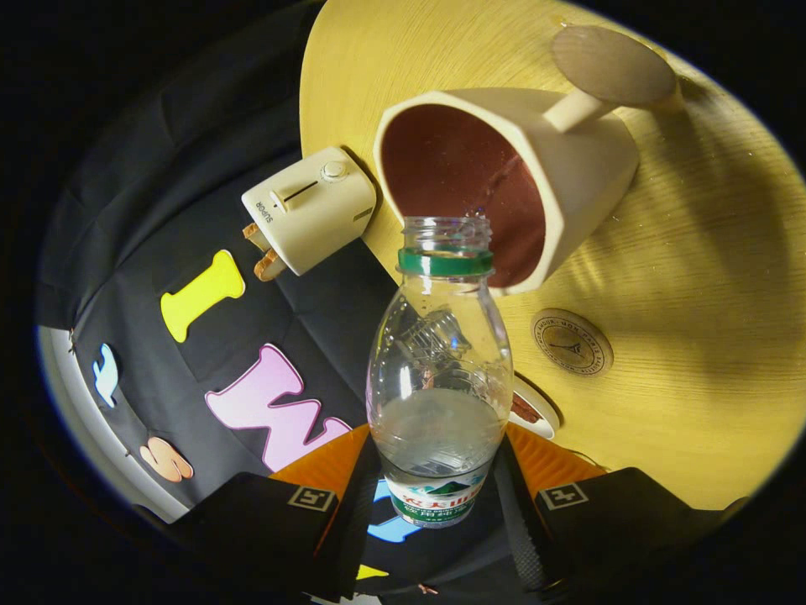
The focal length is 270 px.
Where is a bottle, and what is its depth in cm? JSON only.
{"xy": [439, 370], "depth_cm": 9.1}
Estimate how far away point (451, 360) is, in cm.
9.1
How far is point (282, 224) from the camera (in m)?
0.294
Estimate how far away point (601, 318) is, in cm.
20.6
